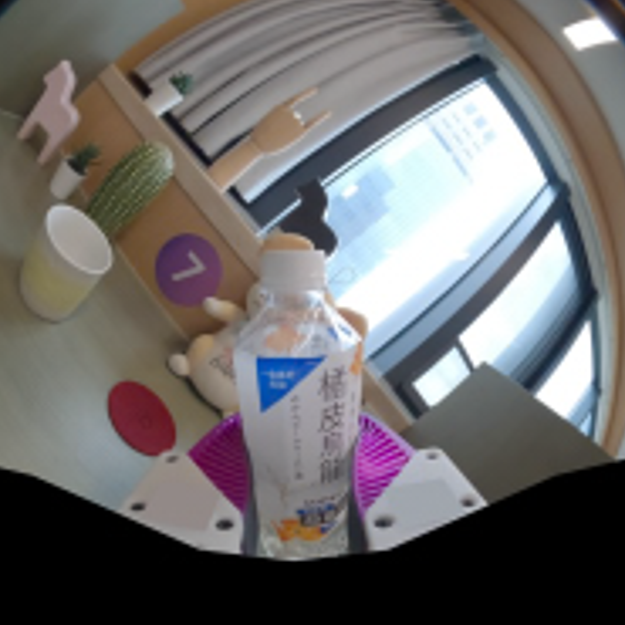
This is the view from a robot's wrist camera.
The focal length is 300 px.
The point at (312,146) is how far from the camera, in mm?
754 millimetres
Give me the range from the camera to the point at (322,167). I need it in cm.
88.9 centimetres
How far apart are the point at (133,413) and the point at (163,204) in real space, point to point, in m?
0.334 metres
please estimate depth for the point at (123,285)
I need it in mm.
385 millimetres
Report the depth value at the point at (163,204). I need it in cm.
41.7 centimetres
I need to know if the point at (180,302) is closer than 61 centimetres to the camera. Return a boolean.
true
